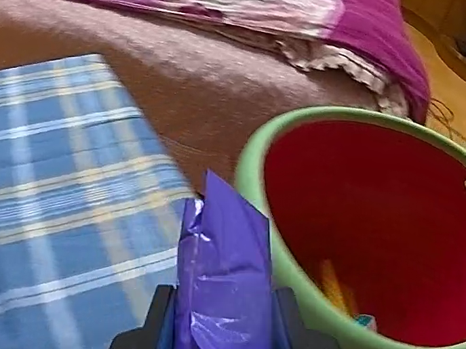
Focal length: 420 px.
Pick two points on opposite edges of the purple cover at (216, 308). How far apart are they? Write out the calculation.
Physical size ≈ 2.6 cm
Edge pixels: (175, 310), (271, 306)
Size in the image = sqrt((271 - 175)^2 + (310 - 306)^2) = 96 px
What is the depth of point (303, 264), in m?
0.479
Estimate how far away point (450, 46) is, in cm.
214.2
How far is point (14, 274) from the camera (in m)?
0.221
